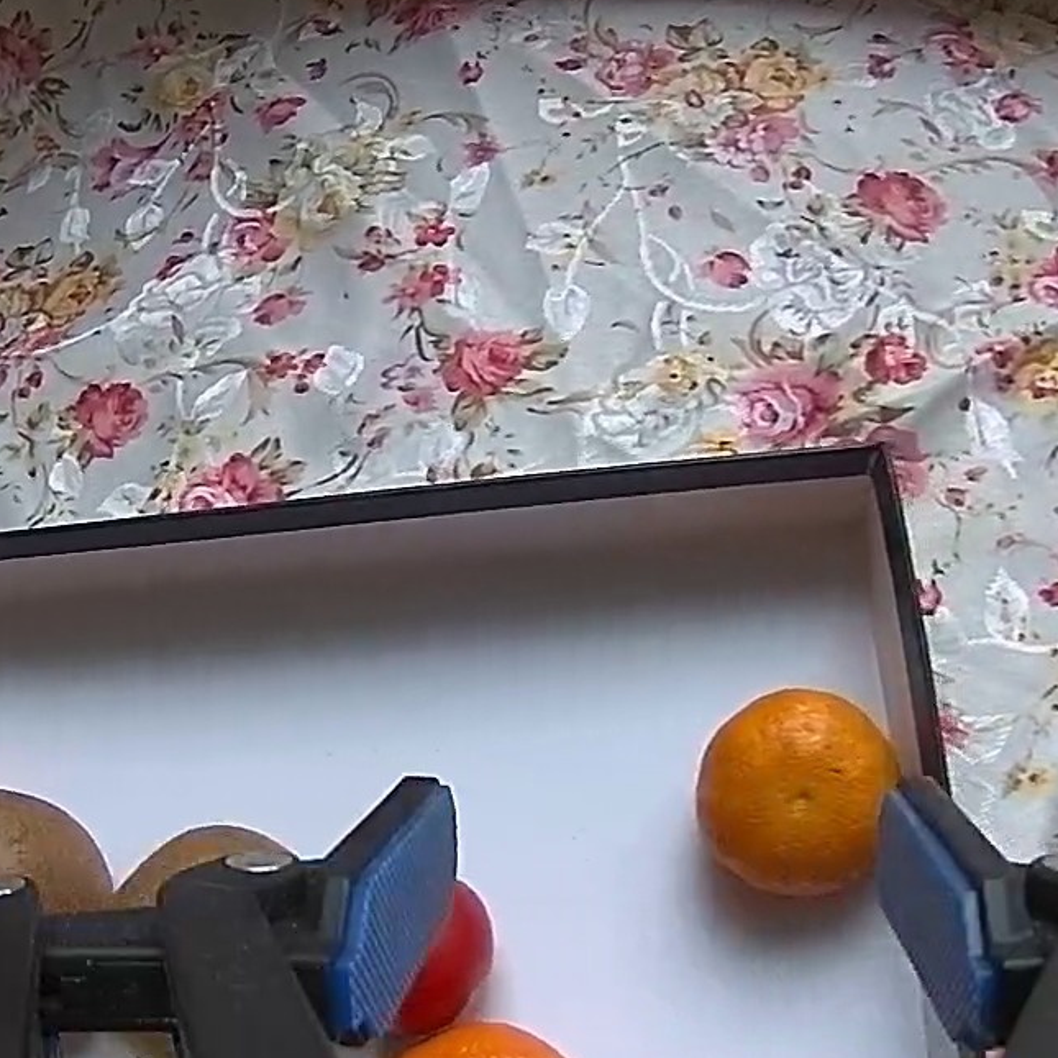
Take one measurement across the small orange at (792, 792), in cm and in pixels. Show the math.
Real size ≈ 4.0 cm
Edges: (763, 887), (823, 693)
Apparent size = √((823 - 763)² + (887 - 693)²) = 203 px
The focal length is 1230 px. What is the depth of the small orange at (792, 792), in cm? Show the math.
Distance = focal length × real size / apparent size = 1230 × 4.0 / 203 = 24.2 cm
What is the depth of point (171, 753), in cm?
27.3
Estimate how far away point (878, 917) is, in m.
0.252
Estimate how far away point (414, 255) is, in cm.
33.0
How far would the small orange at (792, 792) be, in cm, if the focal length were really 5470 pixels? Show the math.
Distance = focal length × real size / apparent size = 5470 × 4.0 / 203 = 107.8 cm
